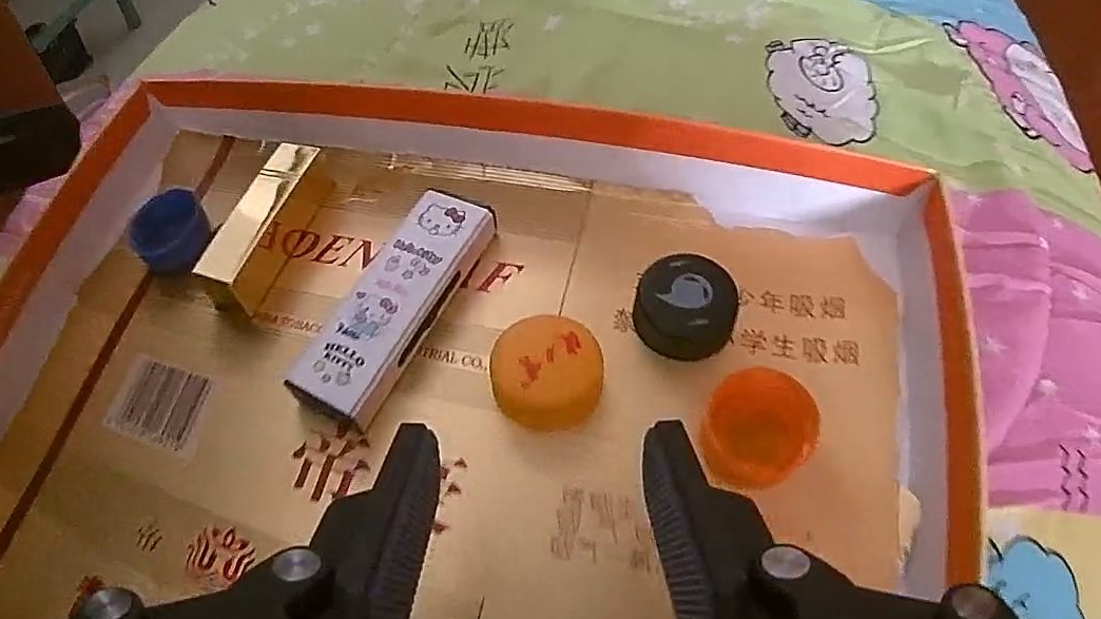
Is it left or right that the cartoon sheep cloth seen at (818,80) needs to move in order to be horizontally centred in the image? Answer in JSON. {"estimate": "left"}
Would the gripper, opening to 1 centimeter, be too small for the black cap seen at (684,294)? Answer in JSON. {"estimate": true}
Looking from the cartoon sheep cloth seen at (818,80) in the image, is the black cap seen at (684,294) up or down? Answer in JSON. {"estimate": "down"}
